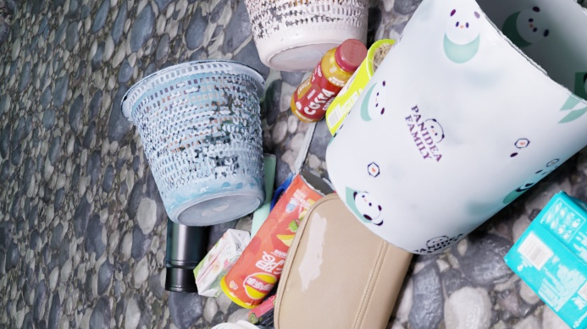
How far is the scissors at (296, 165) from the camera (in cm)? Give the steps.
Edges: (317, 122), (272, 208)
Real size across the view ≈ 14.8 cm
Apparent size = √((317 − 272)² + (208 − 122)²) = 97 px
Focal length ≈ 780 px
Depth = focal length × real size ÷ apparent size = 780 × 14.8 ÷ 97 = 119.0 cm
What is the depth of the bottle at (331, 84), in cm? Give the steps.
Edges: (355, 39), (298, 118)
Real size across the view ≈ 13.6 cm
Apparent size = √((355 − 298)² + (118 − 39)²) = 97 px
Depth = focal length × real size ÷ apparent size = 780 × 13.6 ÷ 97 = 109.4 cm
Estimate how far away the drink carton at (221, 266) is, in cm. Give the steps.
Edges: (236, 229), (199, 295)
Real size across the view ≈ 12.3 cm
Apparent size = √((236 − 199)² + (295 − 229)²) = 76 px
Depth = focal length × real size ÷ apparent size = 780 × 12.3 ÷ 76 = 126.2 cm
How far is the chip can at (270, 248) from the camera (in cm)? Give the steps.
Edges: (322, 178), (235, 304)
Real size across the view ≈ 22.0 cm
Apparent size = √((322 − 235)² + (304 − 178)²) = 153 px
Depth = focal length × real size ÷ apparent size = 780 × 22.0 ÷ 153 = 112.2 cm
